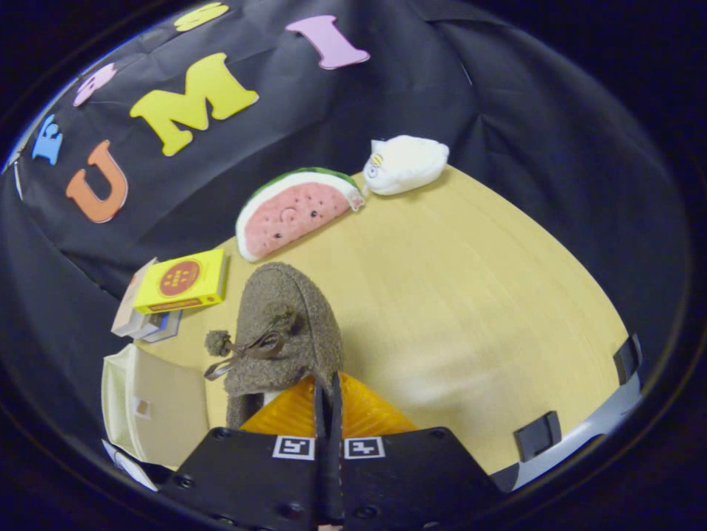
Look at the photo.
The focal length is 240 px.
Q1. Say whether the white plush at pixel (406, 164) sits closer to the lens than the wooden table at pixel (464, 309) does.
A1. No

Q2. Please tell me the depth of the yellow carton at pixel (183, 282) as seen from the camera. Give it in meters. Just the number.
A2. 0.463

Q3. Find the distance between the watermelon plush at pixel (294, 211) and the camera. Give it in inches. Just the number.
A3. 18.3

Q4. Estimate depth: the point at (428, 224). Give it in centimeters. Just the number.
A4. 43.1

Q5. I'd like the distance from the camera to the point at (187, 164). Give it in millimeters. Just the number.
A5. 543

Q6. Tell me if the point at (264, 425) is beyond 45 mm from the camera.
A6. Yes

